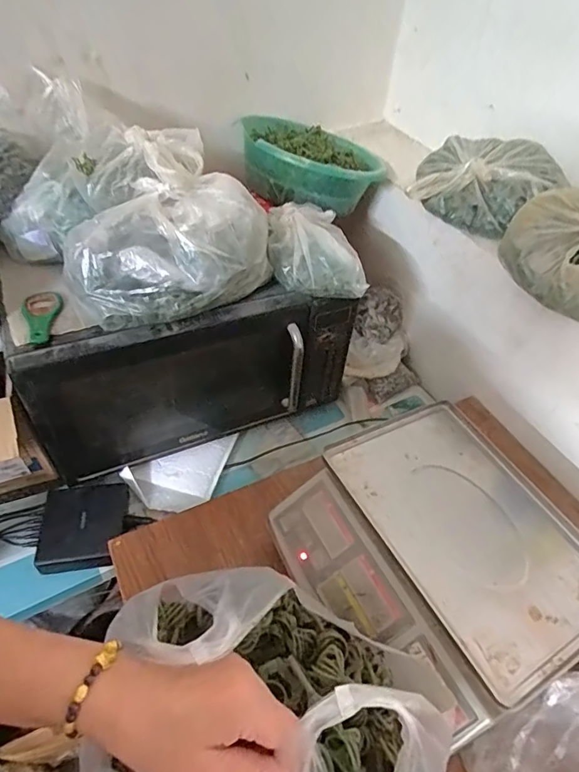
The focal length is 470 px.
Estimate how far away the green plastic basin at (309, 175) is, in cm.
79.7
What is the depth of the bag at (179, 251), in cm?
55.9
